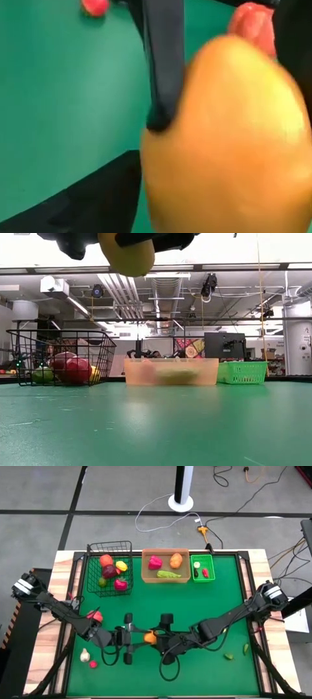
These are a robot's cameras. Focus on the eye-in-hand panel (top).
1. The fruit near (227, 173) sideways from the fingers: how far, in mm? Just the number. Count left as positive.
+4
